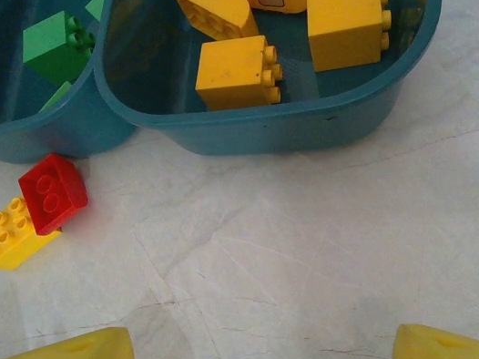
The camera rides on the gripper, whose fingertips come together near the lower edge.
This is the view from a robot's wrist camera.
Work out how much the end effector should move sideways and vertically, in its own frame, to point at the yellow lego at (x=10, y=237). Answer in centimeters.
In the gripper's frame, pointing the fingers straight at the yellow lego at (x=10, y=237) calls for a shift of 16.4 centimeters left and 4.7 centimeters down.
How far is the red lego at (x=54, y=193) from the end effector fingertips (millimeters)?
The straight-line distance between the gripper tips and the red lego at (x=54, y=193) is 198 millimeters.
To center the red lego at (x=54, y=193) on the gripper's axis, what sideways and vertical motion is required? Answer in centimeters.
To center the red lego at (x=54, y=193) on the tool axis, the gripper moves 13.4 centimeters left and 2.1 centimeters down.
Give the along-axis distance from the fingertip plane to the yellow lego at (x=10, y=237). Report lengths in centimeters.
The yellow lego at (x=10, y=237) lies ahead of the gripper tips, along the gripper axis, by 13.3 centimeters.
